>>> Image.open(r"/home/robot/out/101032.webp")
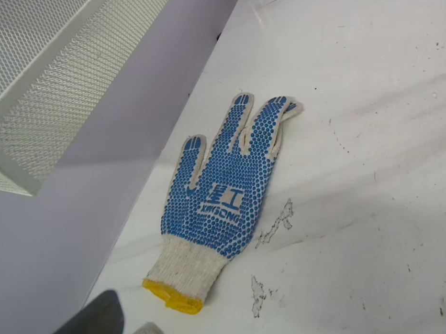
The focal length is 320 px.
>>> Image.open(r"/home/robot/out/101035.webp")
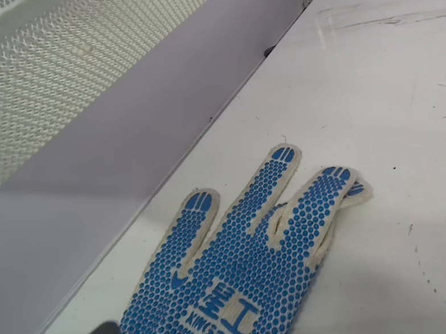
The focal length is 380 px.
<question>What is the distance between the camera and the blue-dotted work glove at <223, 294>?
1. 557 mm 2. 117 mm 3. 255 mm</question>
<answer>3. 255 mm</answer>
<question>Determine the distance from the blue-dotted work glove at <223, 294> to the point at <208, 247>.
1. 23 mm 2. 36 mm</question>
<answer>2. 36 mm</answer>
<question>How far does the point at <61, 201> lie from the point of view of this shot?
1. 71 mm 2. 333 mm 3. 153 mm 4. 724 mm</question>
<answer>2. 333 mm</answer>
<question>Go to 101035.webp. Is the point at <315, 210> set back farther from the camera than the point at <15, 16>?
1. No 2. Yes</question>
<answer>2. Yes</answer>
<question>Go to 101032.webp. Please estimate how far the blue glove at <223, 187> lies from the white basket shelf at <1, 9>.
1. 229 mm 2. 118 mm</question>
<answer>1. 229 mm</answer>
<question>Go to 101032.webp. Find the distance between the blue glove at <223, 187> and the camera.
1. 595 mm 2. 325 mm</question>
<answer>2. 325 mm</answer>
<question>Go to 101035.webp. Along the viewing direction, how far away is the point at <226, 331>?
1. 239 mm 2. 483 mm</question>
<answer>1. 239 mm</answer>
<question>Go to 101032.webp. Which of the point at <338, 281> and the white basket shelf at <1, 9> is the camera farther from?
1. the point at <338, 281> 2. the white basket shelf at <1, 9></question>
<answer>2. the white basket shelf at <1, 9></answer>
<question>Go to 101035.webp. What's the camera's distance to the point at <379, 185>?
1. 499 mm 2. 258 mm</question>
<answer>2. 258 mm</answer>
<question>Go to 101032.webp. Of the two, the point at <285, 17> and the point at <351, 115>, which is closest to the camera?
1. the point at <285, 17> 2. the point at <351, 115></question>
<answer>2. the point at <351, 115></answer>
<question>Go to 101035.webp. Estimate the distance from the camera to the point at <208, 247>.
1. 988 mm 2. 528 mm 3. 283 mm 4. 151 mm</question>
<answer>3. 283 mm</answer>
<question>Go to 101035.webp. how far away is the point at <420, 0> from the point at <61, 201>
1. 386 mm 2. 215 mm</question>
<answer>1. 386 mm</answer>
